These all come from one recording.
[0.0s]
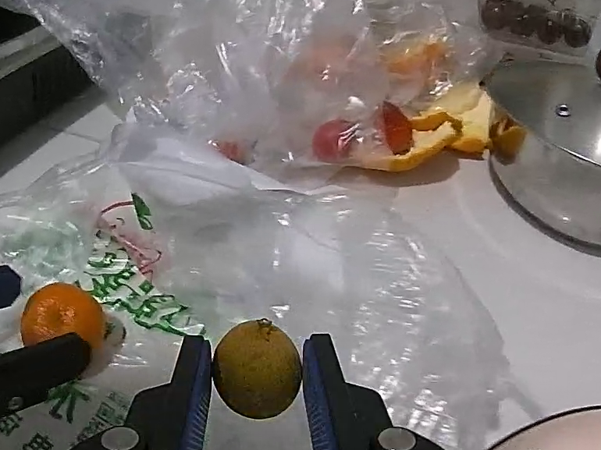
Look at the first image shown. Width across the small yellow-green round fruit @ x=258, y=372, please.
About 2.5 centimetres.

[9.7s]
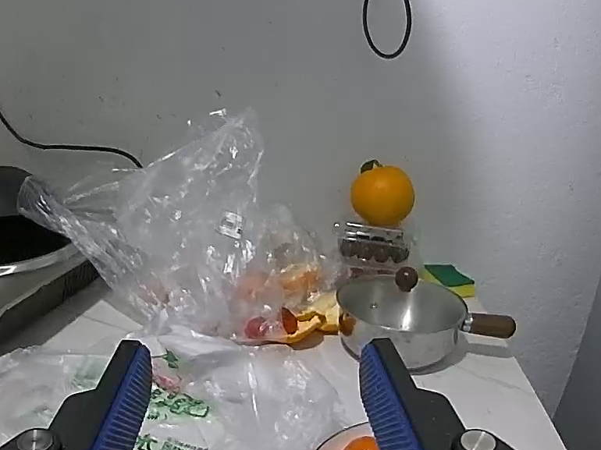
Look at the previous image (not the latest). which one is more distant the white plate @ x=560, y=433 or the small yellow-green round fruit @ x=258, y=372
The white plate.

